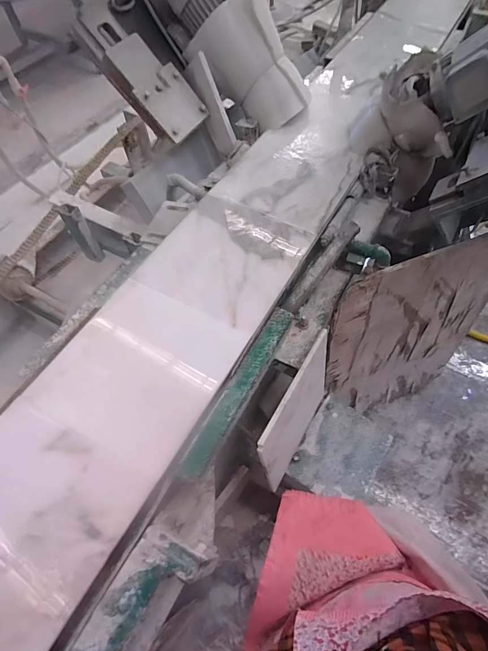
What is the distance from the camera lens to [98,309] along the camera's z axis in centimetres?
74.6

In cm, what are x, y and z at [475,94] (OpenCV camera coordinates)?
(46.7, -46.1, 70.2)

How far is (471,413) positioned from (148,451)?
134.0 cm

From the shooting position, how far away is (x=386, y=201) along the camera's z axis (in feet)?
3.184

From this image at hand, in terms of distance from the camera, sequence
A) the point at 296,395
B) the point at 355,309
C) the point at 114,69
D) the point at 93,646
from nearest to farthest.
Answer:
the point at 93,646 → the point at 296,395 → the point at 355,309 → the point at 114,69

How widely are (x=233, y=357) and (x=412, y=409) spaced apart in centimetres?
104.2

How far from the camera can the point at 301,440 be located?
922 millimetres

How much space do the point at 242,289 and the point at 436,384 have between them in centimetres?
109.1

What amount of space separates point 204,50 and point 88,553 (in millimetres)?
1186

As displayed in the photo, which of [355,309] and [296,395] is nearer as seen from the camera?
[296,395]

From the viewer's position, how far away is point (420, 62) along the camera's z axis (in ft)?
2.794

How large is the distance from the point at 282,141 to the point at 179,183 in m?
0.316

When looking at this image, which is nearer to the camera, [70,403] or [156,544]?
[156,544]

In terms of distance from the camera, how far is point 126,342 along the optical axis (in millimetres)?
696

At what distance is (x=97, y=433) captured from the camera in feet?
1.985

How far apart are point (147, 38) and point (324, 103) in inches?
23.60

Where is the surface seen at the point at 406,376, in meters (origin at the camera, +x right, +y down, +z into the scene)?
(0.603, 0.192, 1.261)

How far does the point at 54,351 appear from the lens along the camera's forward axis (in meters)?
0.702

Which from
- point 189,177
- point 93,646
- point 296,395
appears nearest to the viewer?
point 93,646

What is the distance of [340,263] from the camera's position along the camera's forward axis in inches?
32.31

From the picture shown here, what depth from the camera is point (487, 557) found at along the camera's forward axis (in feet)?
3.606

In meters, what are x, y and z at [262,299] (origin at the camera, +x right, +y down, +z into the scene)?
(0.039, -0.052, 0.722)

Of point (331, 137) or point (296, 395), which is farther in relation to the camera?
point (331, 137)
